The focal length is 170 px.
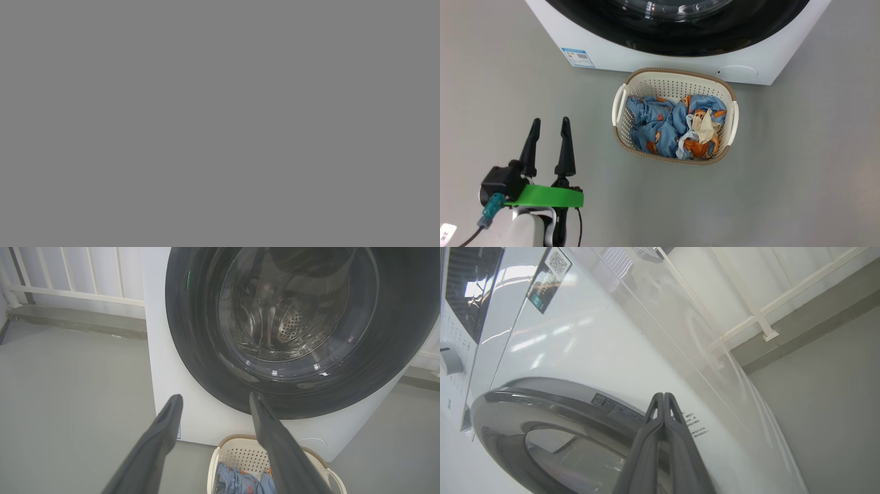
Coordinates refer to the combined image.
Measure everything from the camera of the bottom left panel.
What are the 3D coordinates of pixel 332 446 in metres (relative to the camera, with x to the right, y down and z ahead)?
(0.346, 0.233, 0.517)

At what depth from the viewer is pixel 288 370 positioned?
1.418ft

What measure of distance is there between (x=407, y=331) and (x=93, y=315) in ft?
5.80

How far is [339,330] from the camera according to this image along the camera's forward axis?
38.4 centimetres

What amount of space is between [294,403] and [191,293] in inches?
12.84

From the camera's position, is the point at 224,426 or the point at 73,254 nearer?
the point at 224,426

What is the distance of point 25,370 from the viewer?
82.4 centimetres

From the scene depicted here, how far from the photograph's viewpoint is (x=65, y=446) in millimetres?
525

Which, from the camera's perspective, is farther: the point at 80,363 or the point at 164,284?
the point at 80,363

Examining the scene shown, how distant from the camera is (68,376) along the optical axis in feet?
2.72

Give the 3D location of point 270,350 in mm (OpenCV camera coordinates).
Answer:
(121, -48, 429)

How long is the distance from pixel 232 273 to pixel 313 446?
1.750 feet

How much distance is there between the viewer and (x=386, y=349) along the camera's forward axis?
0.33 metres

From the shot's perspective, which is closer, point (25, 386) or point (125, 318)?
point (25, 386)

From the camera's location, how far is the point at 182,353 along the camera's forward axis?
1.221ft

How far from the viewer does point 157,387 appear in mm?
459

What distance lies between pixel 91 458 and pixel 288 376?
0.61m
